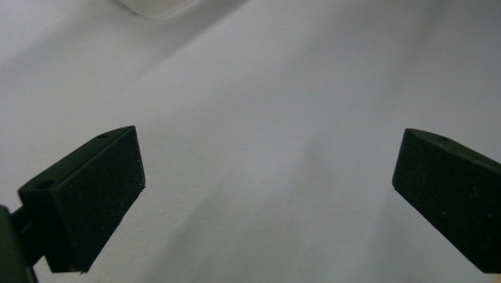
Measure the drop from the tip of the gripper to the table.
The drop is 4 cm.
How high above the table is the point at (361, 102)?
It's 0 cm up.
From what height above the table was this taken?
The camera is at 13 cm.
